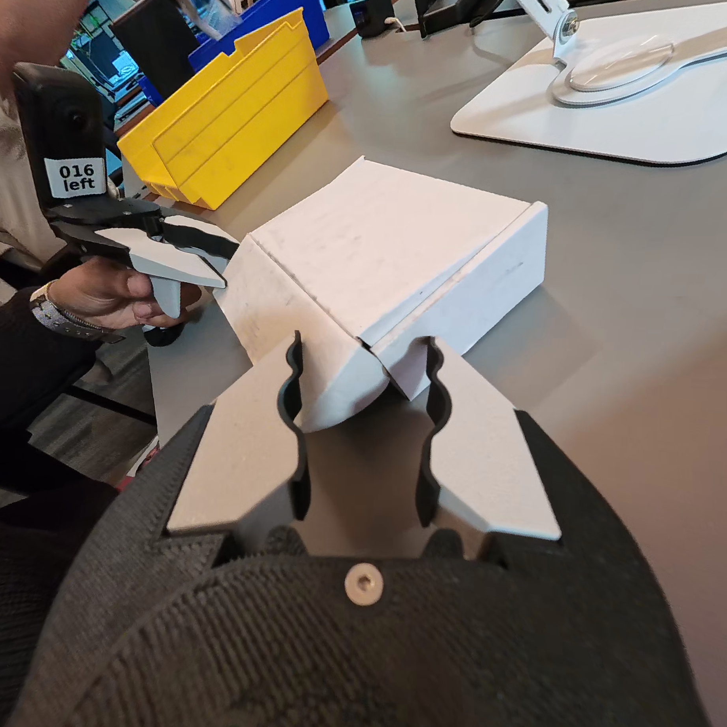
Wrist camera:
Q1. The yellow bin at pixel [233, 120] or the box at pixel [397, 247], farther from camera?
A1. The yellow bin

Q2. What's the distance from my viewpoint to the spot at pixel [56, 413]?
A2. Approximately 1910 mm

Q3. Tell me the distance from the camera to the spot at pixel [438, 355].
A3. Approximately 118 mm

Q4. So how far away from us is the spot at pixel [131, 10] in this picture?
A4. Approximately 760 mm

